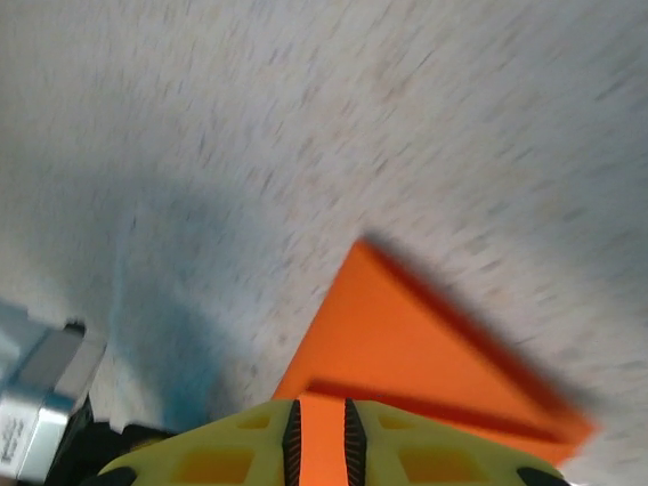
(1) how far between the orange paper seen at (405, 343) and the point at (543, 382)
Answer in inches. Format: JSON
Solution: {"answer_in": 1.7}
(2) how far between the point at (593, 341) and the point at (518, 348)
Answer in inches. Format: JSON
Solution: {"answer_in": 0.8}
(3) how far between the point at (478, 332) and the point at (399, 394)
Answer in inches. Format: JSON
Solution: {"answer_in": 1.4}
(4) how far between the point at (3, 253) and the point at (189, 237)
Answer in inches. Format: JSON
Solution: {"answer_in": 14.8}
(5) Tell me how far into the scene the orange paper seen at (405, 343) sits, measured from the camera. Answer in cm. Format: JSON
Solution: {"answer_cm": 15.4}
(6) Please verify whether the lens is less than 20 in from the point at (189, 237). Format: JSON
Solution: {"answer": true}
